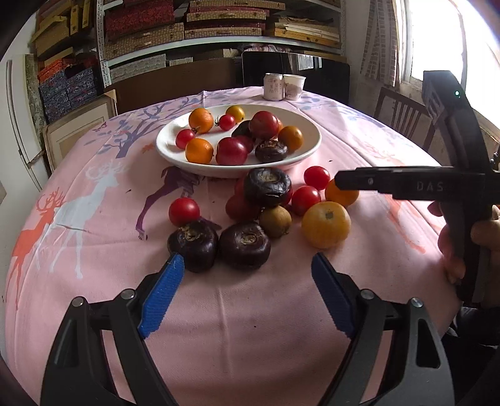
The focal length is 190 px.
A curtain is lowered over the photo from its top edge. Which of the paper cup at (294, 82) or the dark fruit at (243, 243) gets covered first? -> the paper cup
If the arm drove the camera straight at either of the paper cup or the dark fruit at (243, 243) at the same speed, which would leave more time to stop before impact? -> the paper cup
